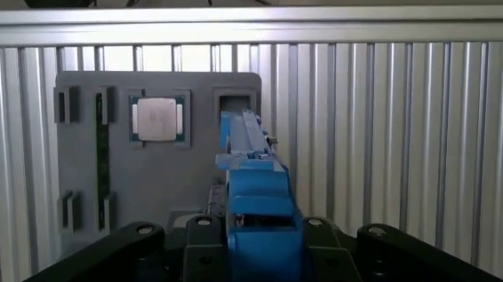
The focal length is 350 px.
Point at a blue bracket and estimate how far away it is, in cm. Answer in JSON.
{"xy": [265, 231], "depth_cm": 10.4}
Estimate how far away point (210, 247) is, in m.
0.097
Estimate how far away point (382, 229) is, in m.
0.112
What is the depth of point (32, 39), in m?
0.354
